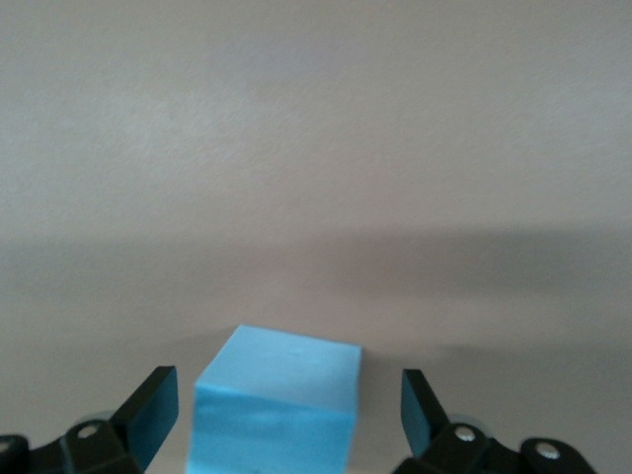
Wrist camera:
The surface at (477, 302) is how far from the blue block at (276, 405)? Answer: 0.103 m
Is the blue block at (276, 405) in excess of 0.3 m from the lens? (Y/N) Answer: N
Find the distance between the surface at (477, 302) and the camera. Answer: 0.178 m
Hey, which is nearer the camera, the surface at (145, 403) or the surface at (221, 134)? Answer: the surface at (145, 403)
